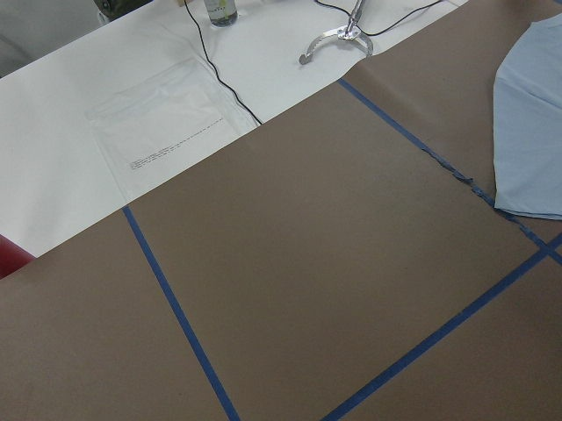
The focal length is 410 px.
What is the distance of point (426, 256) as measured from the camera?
19.68 inches

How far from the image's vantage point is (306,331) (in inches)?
18.76

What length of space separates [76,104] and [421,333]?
0.866 m

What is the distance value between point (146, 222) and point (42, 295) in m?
0.167

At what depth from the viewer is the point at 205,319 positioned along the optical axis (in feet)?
1.648

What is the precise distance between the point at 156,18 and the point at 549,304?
1.058m

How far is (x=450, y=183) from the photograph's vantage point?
547 millimetres

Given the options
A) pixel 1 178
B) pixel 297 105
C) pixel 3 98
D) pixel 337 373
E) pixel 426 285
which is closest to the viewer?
pixel 337 373

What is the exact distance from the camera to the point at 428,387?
0.427 m

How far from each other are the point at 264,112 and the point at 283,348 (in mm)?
501

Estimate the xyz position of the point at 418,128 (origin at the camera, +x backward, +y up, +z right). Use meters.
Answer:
(-0.604, 0.125, 0.202)

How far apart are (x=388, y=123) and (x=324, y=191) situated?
154mm

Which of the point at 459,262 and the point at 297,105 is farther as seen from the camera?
the point at 297,105

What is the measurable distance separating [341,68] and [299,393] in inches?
25.72

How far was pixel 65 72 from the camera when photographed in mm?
998

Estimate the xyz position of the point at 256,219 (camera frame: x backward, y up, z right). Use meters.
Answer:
(-0.567, -0.009, -0.034)

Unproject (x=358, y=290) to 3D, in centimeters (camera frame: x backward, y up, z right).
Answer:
(-49.1, -9.4, 9.3)

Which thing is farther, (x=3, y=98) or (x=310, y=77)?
(x=3, y=98)

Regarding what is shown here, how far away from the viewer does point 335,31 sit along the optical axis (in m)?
0.892

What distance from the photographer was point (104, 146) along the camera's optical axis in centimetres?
84.0

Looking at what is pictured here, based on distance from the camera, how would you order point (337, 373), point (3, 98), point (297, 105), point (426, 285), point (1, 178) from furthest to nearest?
point (3, 98) → point (1, 178) → point (297, 105) → point (426, 285) → point (337, 373)

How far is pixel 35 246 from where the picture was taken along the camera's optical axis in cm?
73.5

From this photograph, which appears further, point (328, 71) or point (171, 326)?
point (328, 71)
